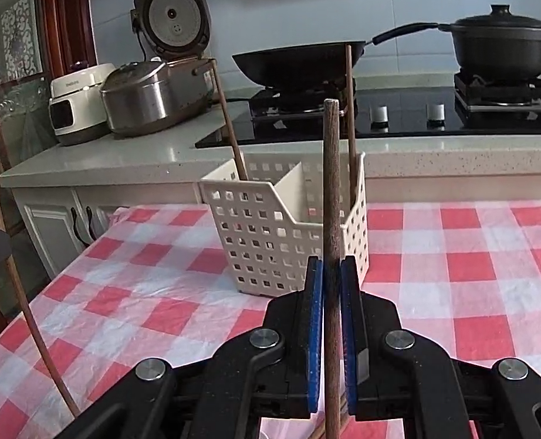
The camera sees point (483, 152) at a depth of 44.1 centimetres.
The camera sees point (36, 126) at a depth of 132.8 centimetres.
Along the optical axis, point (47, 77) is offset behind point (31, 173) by 35.8 centimetres.
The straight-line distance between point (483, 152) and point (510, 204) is 10.2 centimetres.
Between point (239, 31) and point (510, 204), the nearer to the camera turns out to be point (510, 204).
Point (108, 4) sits 114.8 centimetres from the camera.
